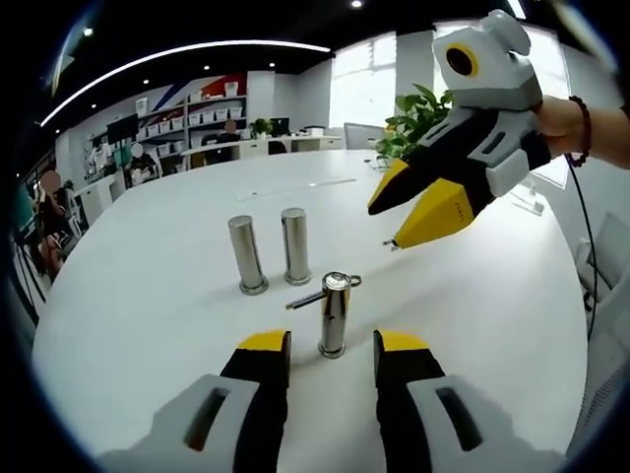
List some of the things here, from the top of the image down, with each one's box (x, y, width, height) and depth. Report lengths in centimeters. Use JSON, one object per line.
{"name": "white storage bin", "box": [224, 82, 14, 15], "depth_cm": 364.8}
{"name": "green potted plant", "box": [376, 84, 77, 82], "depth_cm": 63.5}
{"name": "white storage bin", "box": [189, 91, 13, 12], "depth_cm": 332.4}
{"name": "white storage bin", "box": [215, 108, 13, 13], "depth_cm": 384.1}
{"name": "white storage bin", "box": [202, 110, 13, 13], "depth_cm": 367.5}
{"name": "white storage bin", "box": [188, 113, 13, 12], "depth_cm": 349.8}
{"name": "black computer monitor", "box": [271, 117, 18, 20], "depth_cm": 329.6}
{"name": "green potted plant", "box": [249, 118, 24, 21], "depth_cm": 289.1}
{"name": "gray office chair", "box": [344, 123, 41, 27], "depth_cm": 158.3}
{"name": "white storage bin", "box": [158, 143, 12, 14], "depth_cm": 337.4}
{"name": "silver metal cylinder", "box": [281, 208, 30, 78], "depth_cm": 15.3}
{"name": "silver metal cylinder", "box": [228, 215, 41, 81], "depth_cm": 16.6}
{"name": "silver metal cylinder", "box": [318, 272, 33, 87], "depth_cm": 9.3}

